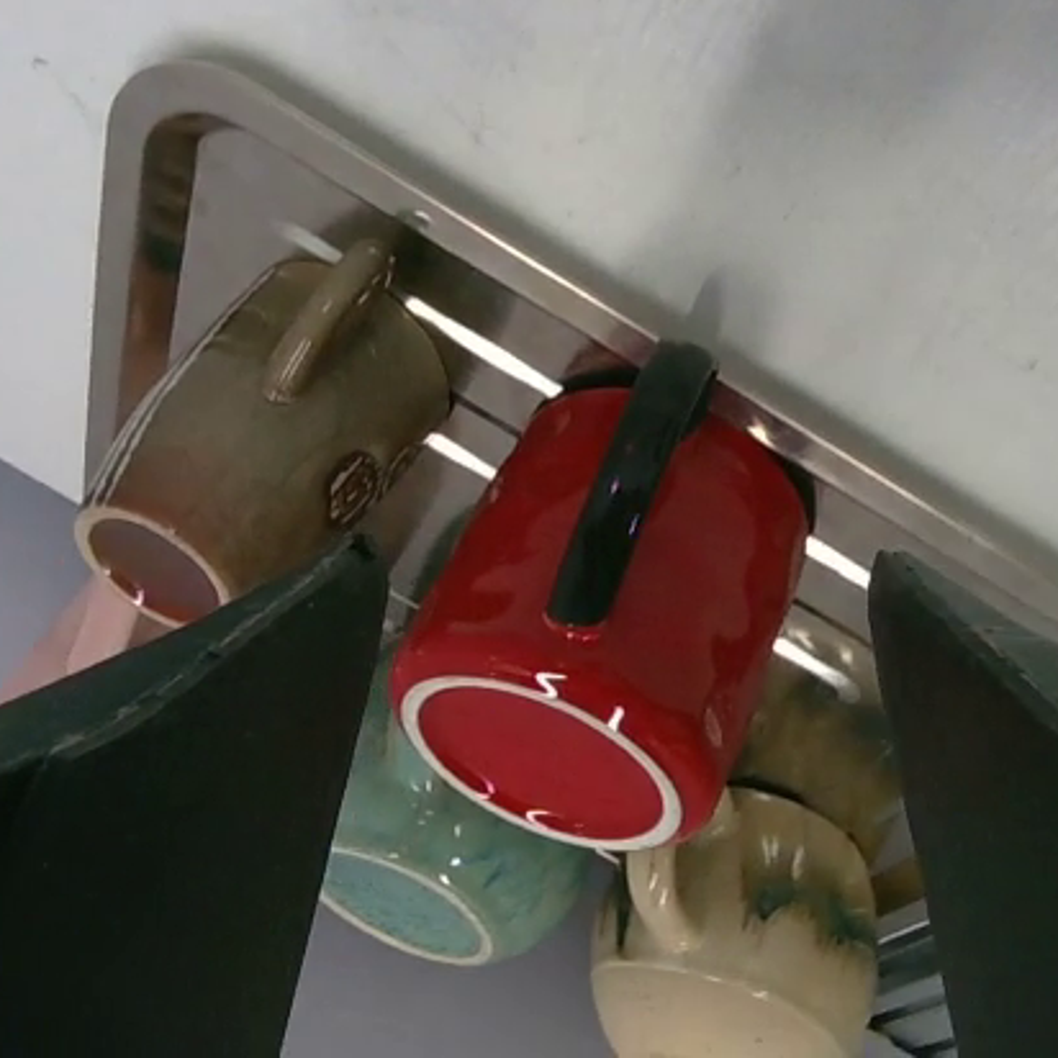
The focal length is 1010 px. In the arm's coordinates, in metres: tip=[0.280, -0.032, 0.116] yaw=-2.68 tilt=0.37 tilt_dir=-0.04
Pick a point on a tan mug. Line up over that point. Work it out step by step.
Tan mug: at (268, 440)
Where the gripper would land: (789, 239)
Gap right in the picture ≈ -0.105 m
Gap up in the picture ≈ -0.038 m
Picture right, in the arm's axes = (cos(yaw), sin(yaw)) = (cos(-2.68), sin(-2.68)) = (-0.895, -0.445)
Picture up, in the arm's axes = (-sin(yaw), cos(yaw)) = (0.445, -0.895)
Move = gap right * picture right + gap up * picture up = -0.105 * (-0.895, -0.445) + (-0.038) * (0.445, -0.895) = (0.077, 0.081) m
Goal = tip + move = (0.280, -0.032) + (0.077, 0.081) = (0.357, 0.049) m
Distance to move = sqrt(0.077^2 + 0.081^2) = 0.112 m
Lined up already (within 0.02 m)? 0.112 >= 0.02, so no
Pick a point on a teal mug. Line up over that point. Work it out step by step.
Teal mug: at (435, 876)
Where the gripper would land: (789, 239)
Gap right in the picture ≈ -0.071 m
Gap up in the picture ≈ -0.178 m
Picture right, in the arm's axes = (cos(yaw), sin(yaw)) = (cos(-2.68), sin(-2.68)) = (-0.895, -0.445)
Picture up, in the arm's axes = (-sin(yaw), cos(yaw)) = (0.445, -0.895)
Move = gap right * picture right + gap up * picture up = -0.071 * (-0.895, -0.445) + (-0.178) * (0.445, -0.895) = (-0.016, 0.191) m
Goal = tip + move = (0.280, -0.032) + (-0.016, 0.191) = (0.264, 0.159) m
Distance to move = sqrt((-0.016)^2 + 0.191^2) = 0.192 m
Lined up already (within 0.02 m)? 0.192 >= 0.02, so no
